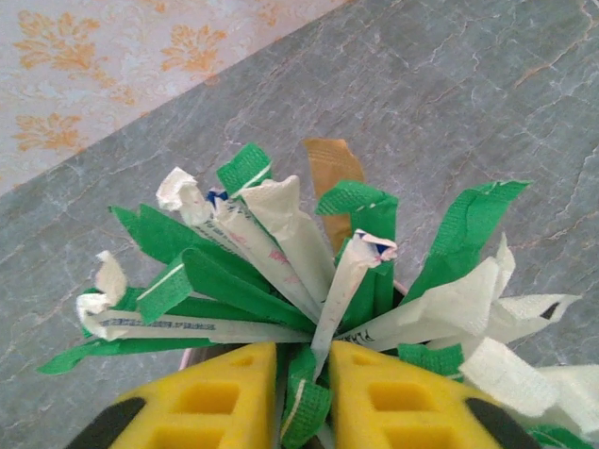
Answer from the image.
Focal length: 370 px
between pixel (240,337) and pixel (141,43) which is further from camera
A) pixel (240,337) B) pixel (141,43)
B) pixel (141,43)

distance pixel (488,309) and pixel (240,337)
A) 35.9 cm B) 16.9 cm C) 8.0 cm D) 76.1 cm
C) 8.0 cm

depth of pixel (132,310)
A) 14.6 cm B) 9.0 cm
B) 9.0 cm

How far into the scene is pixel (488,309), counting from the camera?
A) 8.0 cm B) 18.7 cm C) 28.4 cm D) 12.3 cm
A) 8.0 cm

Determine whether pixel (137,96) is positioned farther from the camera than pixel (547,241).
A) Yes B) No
A) Yes

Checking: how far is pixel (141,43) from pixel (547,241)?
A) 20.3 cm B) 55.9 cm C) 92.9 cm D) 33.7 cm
D) 33.7 cm

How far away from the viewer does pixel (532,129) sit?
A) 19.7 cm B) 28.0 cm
B) 28.0 cm

